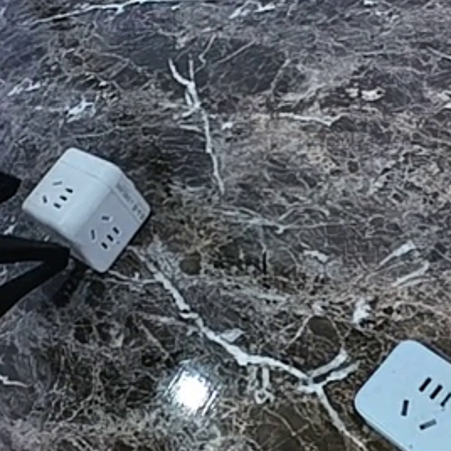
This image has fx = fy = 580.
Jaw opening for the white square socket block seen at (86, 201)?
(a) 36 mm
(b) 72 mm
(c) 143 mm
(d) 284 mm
b

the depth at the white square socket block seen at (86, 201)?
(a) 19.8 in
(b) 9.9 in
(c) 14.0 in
c

